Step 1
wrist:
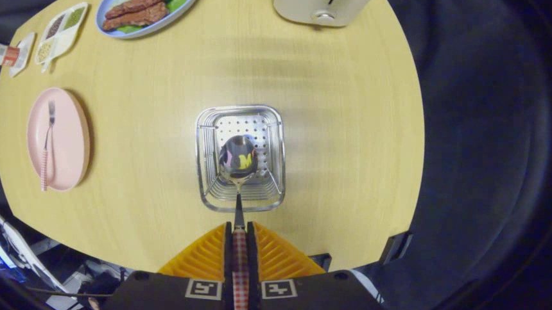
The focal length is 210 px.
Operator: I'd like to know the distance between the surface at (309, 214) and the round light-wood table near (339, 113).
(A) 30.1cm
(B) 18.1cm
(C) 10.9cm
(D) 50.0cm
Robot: B
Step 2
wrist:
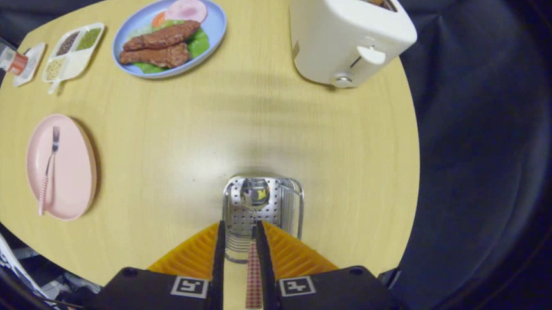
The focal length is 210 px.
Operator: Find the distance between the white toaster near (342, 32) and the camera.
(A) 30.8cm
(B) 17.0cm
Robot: B
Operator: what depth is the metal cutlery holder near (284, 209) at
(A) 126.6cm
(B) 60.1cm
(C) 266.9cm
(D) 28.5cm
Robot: D
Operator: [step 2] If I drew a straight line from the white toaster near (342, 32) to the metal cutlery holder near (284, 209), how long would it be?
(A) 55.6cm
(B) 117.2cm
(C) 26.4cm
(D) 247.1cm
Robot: C
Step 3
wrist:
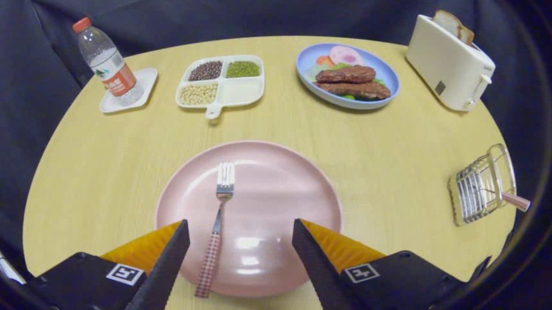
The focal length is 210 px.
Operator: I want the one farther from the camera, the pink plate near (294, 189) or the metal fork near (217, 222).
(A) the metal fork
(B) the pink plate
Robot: B
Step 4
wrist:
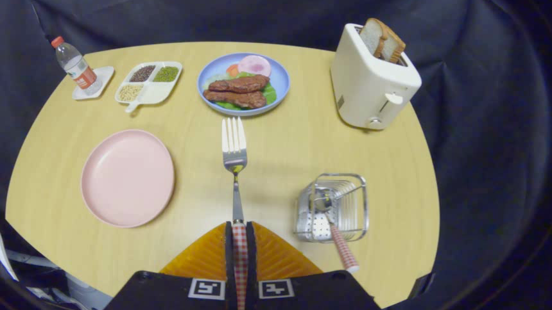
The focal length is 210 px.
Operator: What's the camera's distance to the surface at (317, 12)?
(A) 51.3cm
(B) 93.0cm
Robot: A
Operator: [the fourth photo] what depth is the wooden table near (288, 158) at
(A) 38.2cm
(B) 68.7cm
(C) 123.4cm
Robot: A
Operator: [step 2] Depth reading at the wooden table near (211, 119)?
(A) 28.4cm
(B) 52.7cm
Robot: A
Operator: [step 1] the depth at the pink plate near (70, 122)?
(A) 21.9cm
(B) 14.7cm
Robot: A
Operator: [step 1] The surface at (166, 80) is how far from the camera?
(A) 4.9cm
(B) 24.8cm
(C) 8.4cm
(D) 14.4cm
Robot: B
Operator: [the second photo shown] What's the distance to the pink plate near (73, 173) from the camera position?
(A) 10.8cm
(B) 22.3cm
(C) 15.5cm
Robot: B
